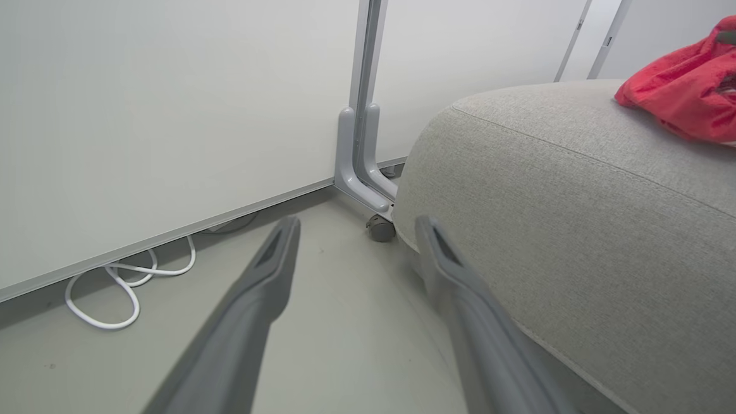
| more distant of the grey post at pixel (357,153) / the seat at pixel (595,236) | the grey post |
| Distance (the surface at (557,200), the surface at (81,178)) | 57.8 cm |
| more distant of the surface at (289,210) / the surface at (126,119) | the surface at (289,210) |
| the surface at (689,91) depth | 28.0 cm |
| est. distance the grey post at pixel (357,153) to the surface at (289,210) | 21.4 cm |
